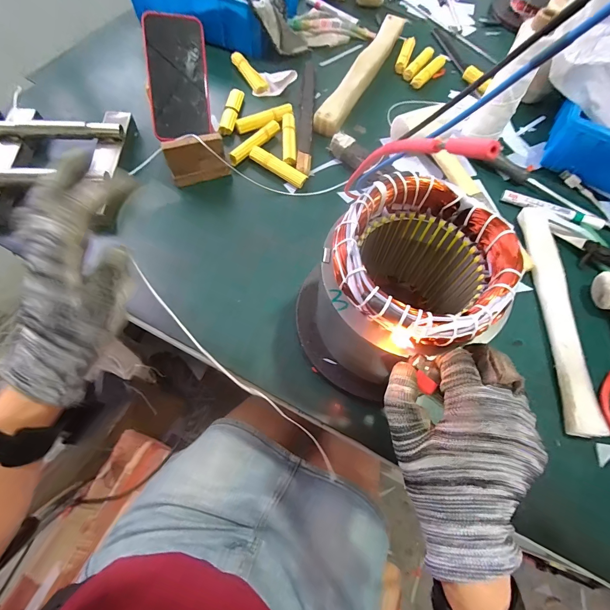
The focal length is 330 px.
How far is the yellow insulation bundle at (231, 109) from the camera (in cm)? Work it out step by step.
Edges: (238, 89), (223, 135)
True span across the view ≈ 8.0 cm
Apparent span = √((238 − 223)² + (135 − 89)²) = 48 px
Depth = focal length × true span / apparent span = 330 × 8.0 / 48 = 55.0 cm
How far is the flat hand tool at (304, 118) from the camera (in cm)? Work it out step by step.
Edges: (308, 61), (302, 173)
True span across the view ≈ 18.5 cm
Apparent span = √((308 − 302)² + (173 − 61)²) = 112 px
Depth = focal length × true span / apparent span = 330 × 18.5 / 112 = 54.5 cm
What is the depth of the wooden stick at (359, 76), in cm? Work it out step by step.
Edges: (397, 16), (319, 133)
True span across the view ≈ 25.2 cm
Apparent span = √((397 − 319)² + (133 − 16)²) = 141 px
Depth = focal length × true span / apparent span = 330 × 25.2 / 141 = 59.0 cm
